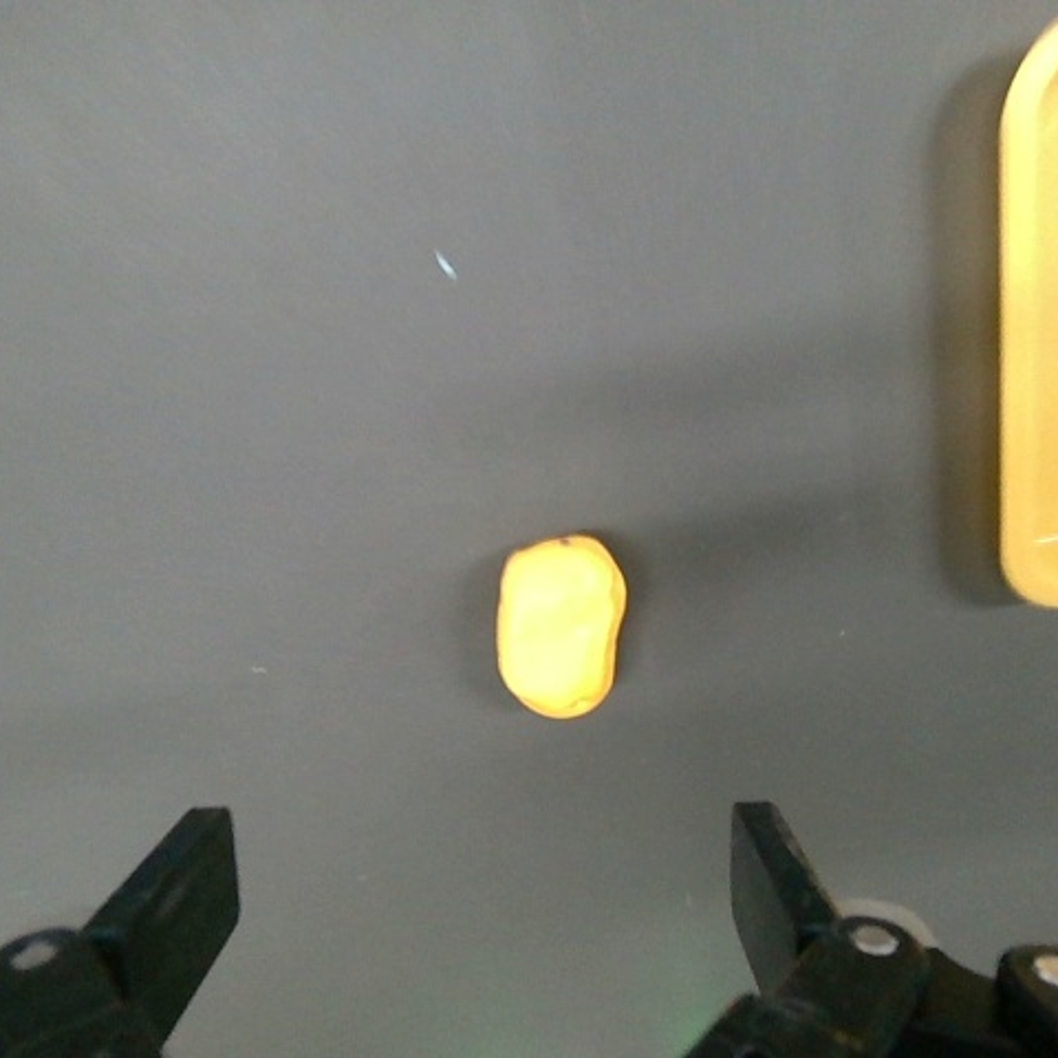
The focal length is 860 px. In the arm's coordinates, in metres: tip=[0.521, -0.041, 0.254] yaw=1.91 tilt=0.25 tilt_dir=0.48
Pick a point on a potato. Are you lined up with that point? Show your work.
Potato: pixel (565, 585)
Spot straight below the gripper: (497, 488)
Error right in the picture ≈ 0.029 m
Error up in the picture ≈ -0.037 m
Picture right, in the arm's axes = (cos(yaw), sin(yaw)) = (cos(1.91), sin(1.91)) = (-0.333, 0.943)
Picture up, in the arm's axes = (-sin(yaw), cos(yaw)) = (-0.943, -0.333)
Move = error right * picture right + error up * picture up = 0.029 * (-0.333, 0.943) + (-0.037) * (-0.943, -0.333) = (0.025, 0.040) m
Target = tip + move = (0.521, -0.041) + (0.025, 0.040) = (0.546, -0.001) m
Distance to move = sqrt(0.025^2 + 0.040^2) = 0.047 m
Lined up (within 0.02 m)? 0.047 >= 0.02, so no
